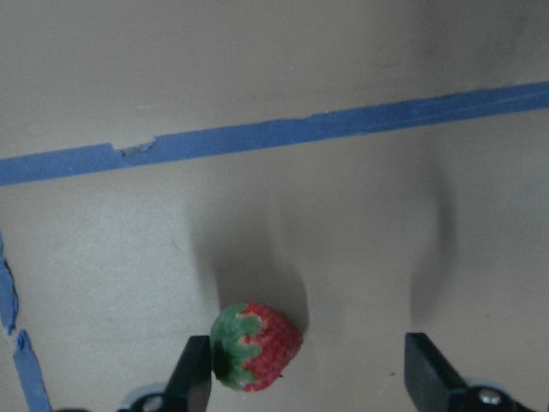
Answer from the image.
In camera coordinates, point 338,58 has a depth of 14.5 cm.
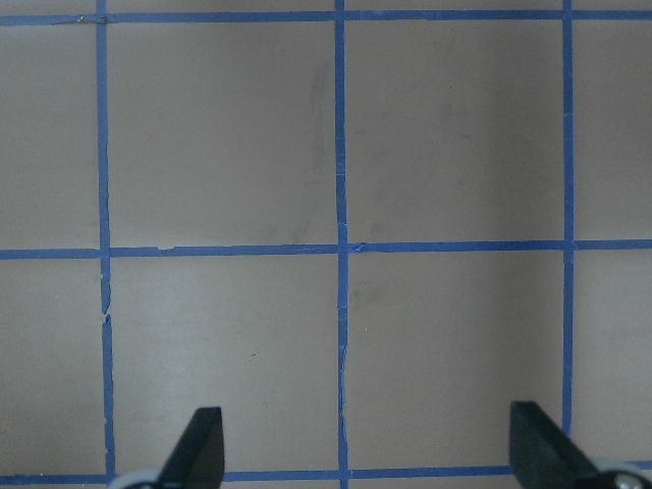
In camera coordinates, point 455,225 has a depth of 49.5 cm.
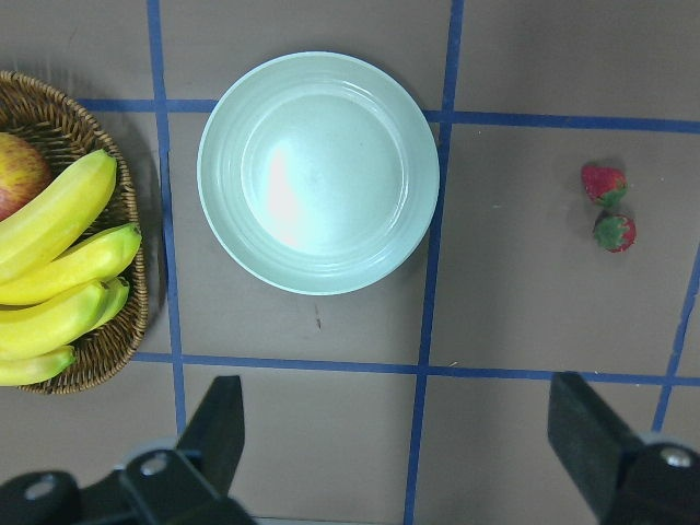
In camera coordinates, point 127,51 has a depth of 41.4 cm.
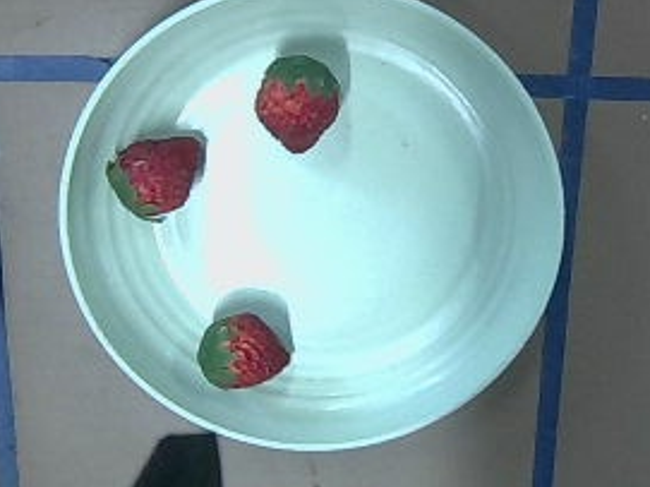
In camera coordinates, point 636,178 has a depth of 45.7 cm.
